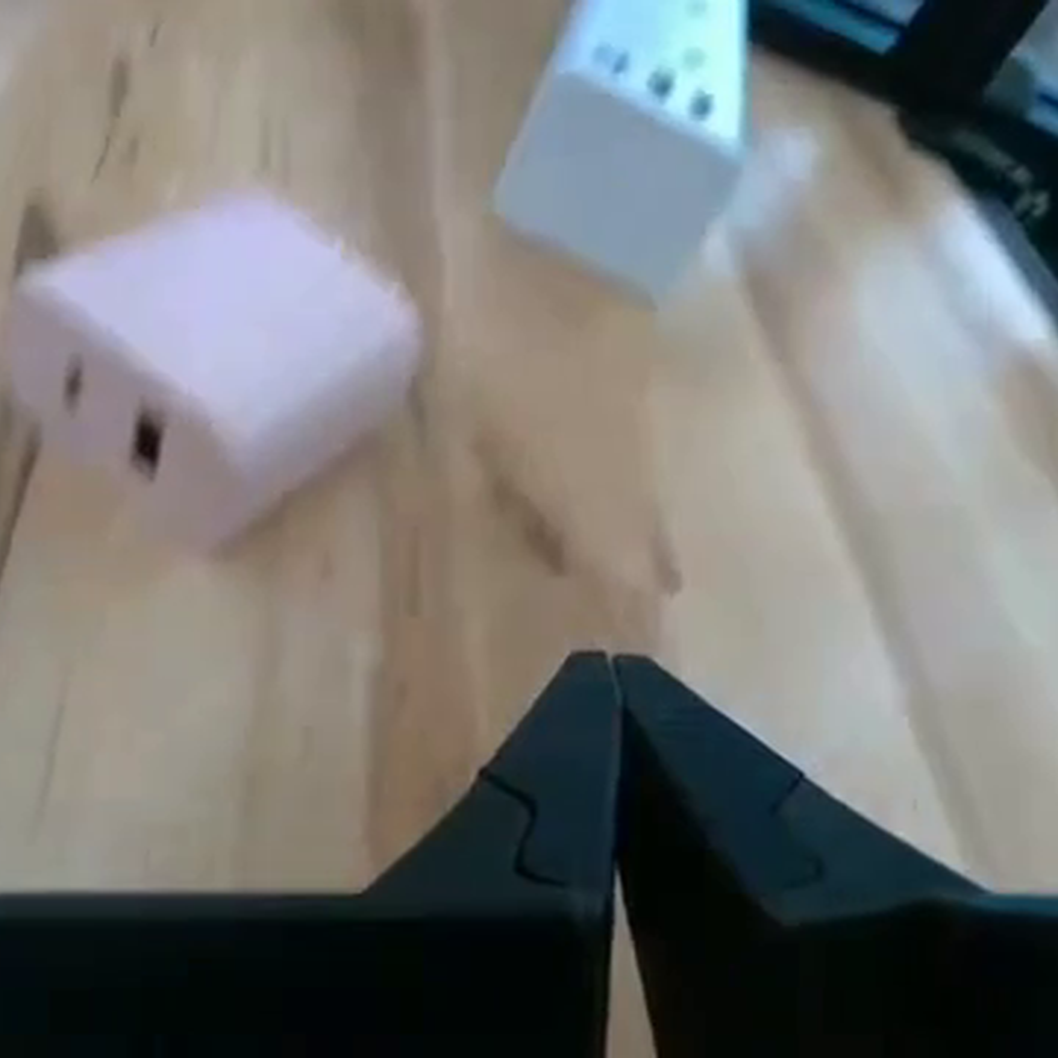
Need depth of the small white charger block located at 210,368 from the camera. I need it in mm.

~139 millimeters

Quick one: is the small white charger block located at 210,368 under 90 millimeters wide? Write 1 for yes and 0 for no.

1

